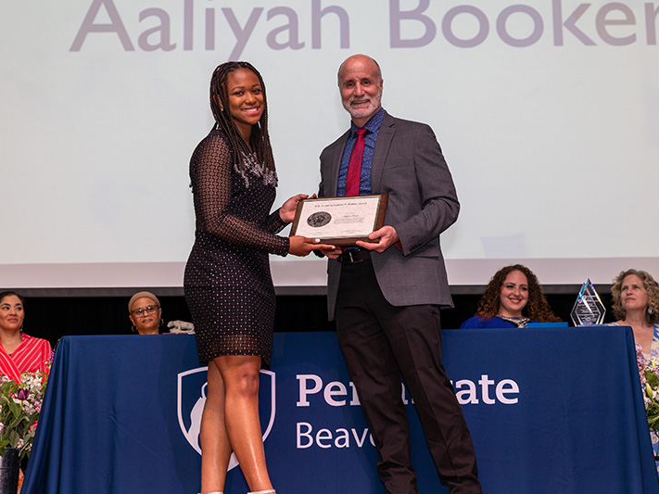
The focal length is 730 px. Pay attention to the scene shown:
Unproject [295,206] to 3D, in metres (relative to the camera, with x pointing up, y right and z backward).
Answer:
(0.15, -0.13, -2.68)

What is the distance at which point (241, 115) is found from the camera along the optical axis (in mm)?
2377

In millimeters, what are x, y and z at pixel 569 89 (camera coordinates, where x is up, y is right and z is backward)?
(912, 1390, -4236)

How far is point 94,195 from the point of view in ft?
13.9

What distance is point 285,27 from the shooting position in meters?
4.31

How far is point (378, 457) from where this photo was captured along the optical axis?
8.09 feet

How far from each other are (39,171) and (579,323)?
3.06 metres

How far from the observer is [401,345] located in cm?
237

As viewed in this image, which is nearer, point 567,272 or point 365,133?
point 365,133

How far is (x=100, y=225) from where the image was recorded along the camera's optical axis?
4.21 meters

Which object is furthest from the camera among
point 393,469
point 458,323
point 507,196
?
point 458,323

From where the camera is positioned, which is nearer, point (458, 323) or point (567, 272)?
point (567, 272)

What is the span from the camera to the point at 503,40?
4265 millimetres

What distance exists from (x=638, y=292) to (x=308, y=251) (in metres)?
2.59

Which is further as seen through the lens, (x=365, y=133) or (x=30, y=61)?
(x=30, y=61)

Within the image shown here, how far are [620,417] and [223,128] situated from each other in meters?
1.68

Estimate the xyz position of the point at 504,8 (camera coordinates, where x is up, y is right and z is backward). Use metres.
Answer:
(1.39, 1.02, -4.28)

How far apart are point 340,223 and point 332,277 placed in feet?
1.00

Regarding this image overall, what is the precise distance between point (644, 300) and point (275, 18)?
8.80ft

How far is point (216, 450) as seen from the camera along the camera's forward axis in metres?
2.33

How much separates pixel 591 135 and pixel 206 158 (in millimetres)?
2709

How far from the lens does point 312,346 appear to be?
2.64 meters

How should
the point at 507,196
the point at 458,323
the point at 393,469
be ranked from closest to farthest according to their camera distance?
the point at 393,469
the point at 507,196
the point at 458,323
